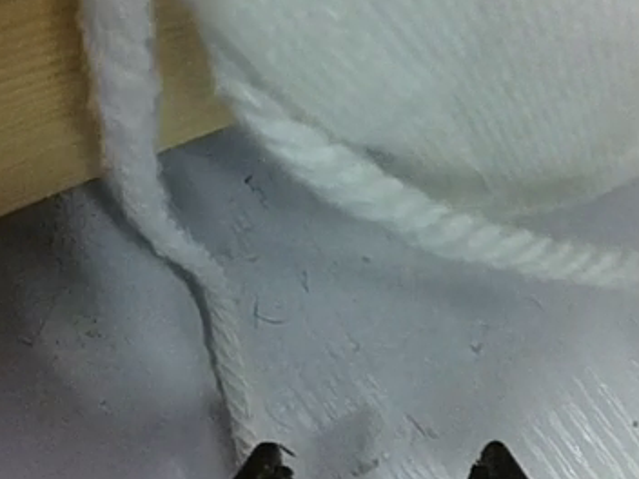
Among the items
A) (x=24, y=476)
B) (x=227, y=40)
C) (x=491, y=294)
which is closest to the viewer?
(x=227, y=40)

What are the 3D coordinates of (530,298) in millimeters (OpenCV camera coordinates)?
(51, 15, 146)

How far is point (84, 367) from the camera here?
0.128 meters

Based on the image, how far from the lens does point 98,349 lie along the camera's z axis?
0.129 m

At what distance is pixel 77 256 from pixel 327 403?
2.51 inches

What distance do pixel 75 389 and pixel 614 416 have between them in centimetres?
12.8

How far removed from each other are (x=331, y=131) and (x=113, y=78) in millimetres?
22

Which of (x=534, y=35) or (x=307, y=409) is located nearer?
(x=534, y=35)

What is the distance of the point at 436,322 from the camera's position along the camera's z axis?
0.142m

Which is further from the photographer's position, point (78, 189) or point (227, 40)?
point (78, 189)

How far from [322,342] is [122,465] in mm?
52

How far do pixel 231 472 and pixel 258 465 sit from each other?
42mm

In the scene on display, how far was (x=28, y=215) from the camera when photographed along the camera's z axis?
0.435 ft

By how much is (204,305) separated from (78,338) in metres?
0.029

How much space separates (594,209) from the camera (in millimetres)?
154

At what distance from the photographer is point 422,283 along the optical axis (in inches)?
5.65

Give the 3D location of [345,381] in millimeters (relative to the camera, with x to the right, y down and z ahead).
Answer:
(5, 32, 135)

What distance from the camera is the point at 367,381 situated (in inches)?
5.36

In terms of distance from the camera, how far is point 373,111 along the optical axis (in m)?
0.058

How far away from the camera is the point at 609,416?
142mm

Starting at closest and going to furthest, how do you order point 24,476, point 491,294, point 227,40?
point 227,40 < point 24,476 < point 491,294

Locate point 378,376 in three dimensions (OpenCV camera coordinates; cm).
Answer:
(1.3, 3.1, 13.7)

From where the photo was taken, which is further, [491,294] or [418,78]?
[491,294]
